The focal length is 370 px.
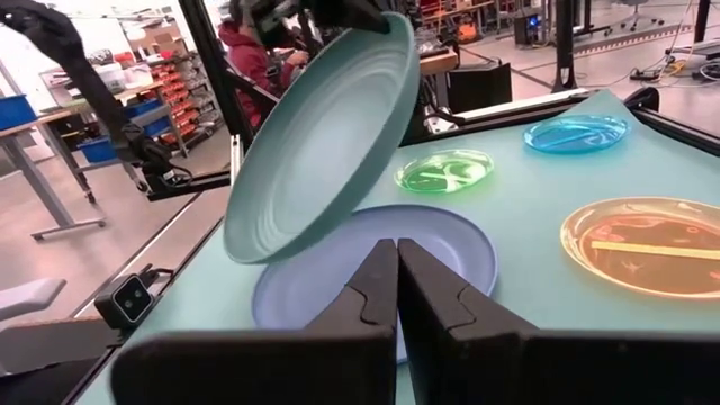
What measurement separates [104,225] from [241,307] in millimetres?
3313

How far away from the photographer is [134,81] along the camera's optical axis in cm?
386.2

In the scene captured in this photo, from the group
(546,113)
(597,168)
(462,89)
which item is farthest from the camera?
(462,89)

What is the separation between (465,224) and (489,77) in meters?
2.434

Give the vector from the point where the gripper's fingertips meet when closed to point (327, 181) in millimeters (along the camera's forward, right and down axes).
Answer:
(218, -38, -36)

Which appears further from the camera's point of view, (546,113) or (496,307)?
(546,113)

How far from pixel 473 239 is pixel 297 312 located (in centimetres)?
20.3

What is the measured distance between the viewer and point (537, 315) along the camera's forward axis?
1.006 ft

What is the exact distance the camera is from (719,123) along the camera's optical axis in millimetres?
2312

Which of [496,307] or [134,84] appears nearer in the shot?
[496,307]

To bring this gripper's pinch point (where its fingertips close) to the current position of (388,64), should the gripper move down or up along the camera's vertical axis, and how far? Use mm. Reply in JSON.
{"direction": "up", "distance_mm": 141}

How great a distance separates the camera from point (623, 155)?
513 mm

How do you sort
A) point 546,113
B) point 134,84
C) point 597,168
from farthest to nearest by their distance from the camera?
1. point 134,84
2. point 546,113
3. point 597,168

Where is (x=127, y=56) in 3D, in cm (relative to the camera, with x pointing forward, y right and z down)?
(389.6, -247.9, -155.3)

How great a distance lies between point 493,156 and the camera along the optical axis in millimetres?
615

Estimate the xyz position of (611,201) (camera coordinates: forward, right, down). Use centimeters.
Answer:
(40.4, 28.2, 0.1)

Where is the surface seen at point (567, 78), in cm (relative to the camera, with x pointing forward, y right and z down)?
(339.9, 196.2, -115.3)

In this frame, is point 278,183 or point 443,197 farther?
point 443,197

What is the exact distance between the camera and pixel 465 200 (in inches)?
19.94

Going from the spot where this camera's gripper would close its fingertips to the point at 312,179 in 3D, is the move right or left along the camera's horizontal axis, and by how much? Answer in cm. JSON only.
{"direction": "left", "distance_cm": 5.4}

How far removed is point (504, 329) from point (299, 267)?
15.81 inches

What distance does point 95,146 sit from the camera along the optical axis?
3.460 metres

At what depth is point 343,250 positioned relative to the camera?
451 millimetres

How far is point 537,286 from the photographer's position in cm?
33.6

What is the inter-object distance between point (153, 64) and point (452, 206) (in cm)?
444.6

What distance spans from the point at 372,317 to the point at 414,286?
0.021 m

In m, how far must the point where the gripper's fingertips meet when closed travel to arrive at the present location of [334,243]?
0.363
